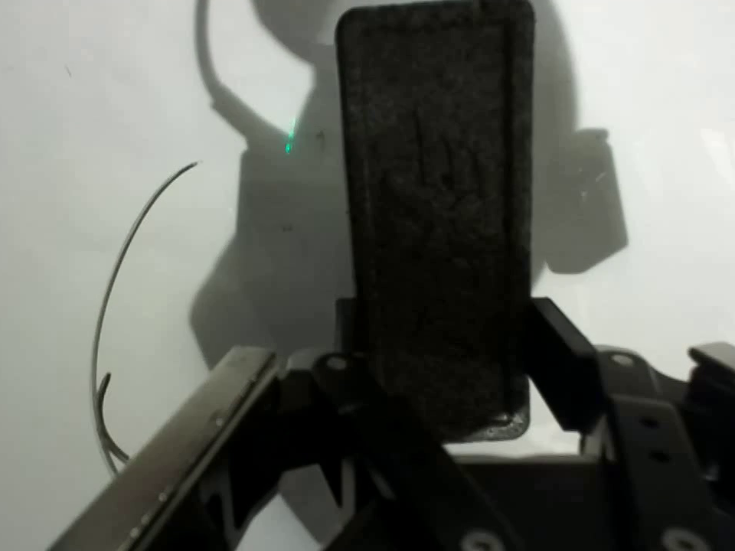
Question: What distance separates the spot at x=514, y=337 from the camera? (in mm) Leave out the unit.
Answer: 156

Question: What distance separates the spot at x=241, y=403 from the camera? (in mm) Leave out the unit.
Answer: 105

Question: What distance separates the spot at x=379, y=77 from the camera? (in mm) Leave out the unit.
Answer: 144

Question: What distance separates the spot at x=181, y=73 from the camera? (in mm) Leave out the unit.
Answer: 258

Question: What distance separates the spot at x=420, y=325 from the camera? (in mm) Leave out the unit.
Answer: 156

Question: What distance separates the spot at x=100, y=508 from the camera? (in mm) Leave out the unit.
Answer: 81

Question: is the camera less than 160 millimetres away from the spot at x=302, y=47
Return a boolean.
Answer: false

